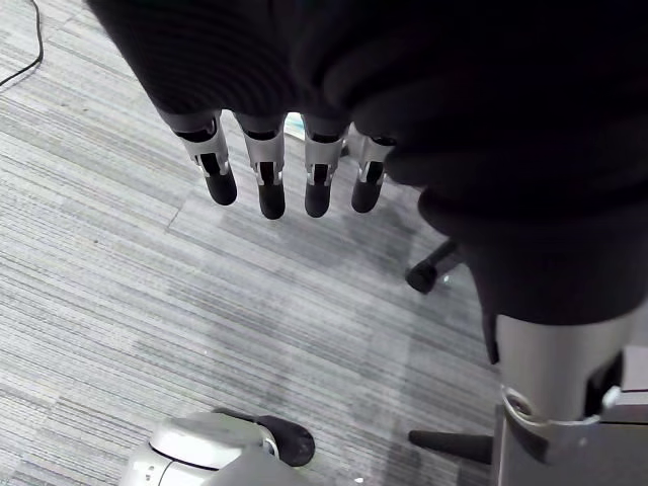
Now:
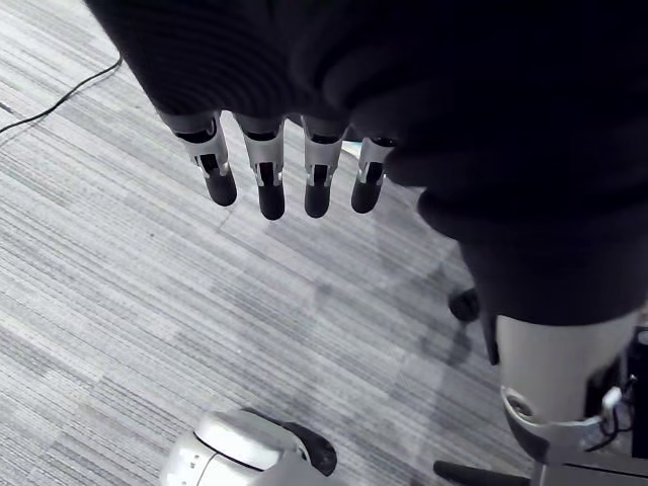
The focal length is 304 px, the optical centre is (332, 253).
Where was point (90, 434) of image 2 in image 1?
[54, 459]
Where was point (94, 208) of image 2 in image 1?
[27, 219]
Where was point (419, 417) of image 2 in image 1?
[391, 392]
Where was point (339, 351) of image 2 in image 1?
[308, 339]
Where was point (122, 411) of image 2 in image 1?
[85, 430]
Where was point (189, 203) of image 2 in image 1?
[133, 203]
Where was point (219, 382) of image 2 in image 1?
[186, 386]
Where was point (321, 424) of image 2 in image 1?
[296, 413]
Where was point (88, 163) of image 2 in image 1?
[15, 171]
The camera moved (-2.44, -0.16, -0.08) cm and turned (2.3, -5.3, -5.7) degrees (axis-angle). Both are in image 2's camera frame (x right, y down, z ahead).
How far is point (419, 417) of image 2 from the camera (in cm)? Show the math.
Same point in image 1: (391, 392)
Lens distortion: small
Without the rotation = (391, 392) rotated by (-2.3, 5.3, 5.7) degrees = (407, 417)
Disparity in x = 407 - 419 = -12 px
Pixels from centre = 407 - 332 = 75 px
Depth = (focal length * move right - pixels from centre * move ahead) / disparity = (304 * (-2.44) - 75 * (-0.08)) / (-12) = (-741.76 - (-6)) / (-12) = -735.76 / (-12) = 61.3 cm
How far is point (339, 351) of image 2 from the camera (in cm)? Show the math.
Same point in image 1: (308, 339)
Lens distortion: small
Without the rotation = (308, 339) rotated by (-2.3, 5.3, 5.7) degrees = (327, 350)
Disparity in x = 327 - 339 = -12 px
Pixels from centre = 327 - 332 = -5 px
Depth = (focal length * move right - pixels from centre * move ahead) / disparity = (304 * (-2.44) - (-5) * (-0.08)) / (-12) = (-741.76 - 0.4) / (-12) = -742.16 / (-12) = 61.8 cm
